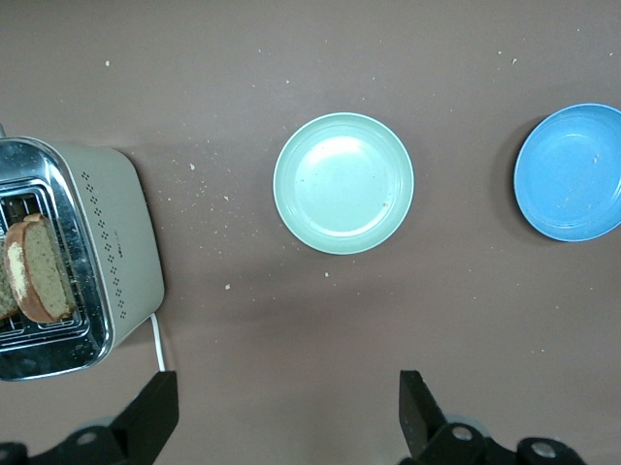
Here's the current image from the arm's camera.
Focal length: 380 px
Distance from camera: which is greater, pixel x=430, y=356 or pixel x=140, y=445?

pixel x=430, y=356

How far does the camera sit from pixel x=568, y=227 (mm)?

555

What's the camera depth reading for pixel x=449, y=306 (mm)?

583

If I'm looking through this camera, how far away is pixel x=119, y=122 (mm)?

521

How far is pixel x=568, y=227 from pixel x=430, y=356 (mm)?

285

